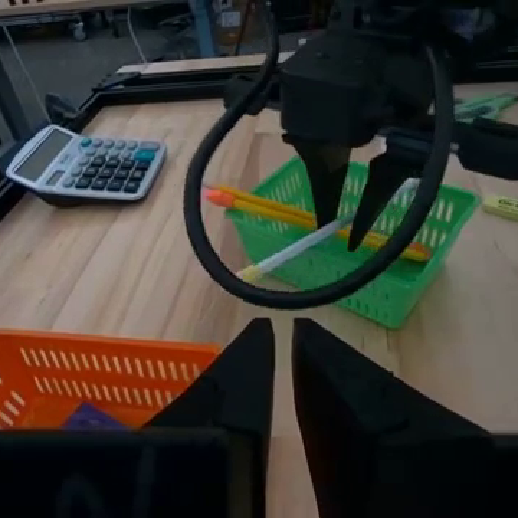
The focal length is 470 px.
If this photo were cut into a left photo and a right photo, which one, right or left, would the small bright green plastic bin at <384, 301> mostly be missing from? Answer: left
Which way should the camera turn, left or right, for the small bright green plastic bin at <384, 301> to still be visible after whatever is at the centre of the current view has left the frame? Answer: right
